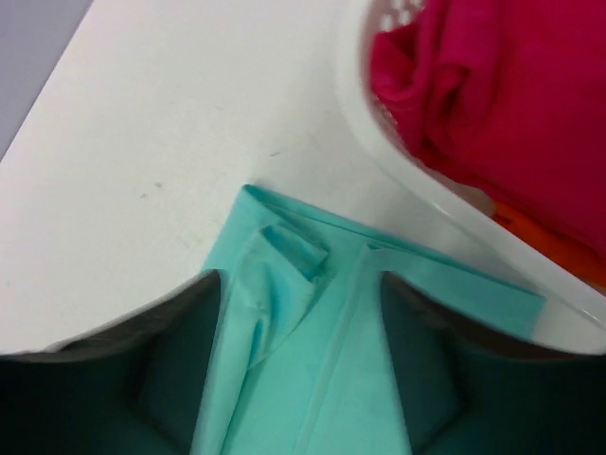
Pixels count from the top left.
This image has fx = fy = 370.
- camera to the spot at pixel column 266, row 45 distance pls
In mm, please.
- 276 millimetres
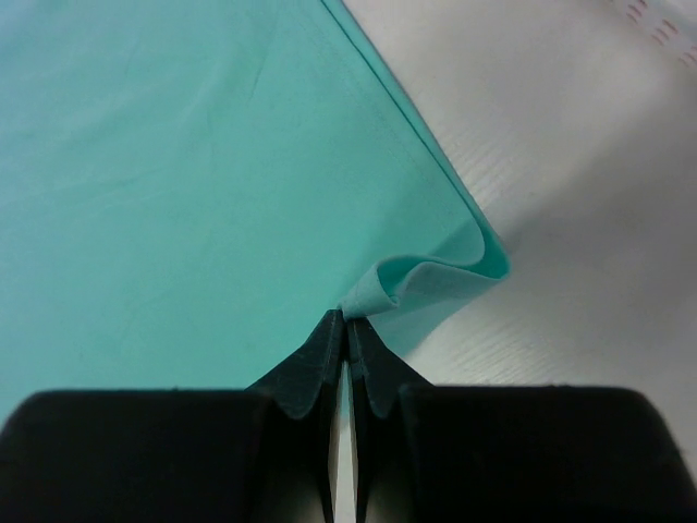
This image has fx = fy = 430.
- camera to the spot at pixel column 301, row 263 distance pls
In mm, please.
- 233 millimetres
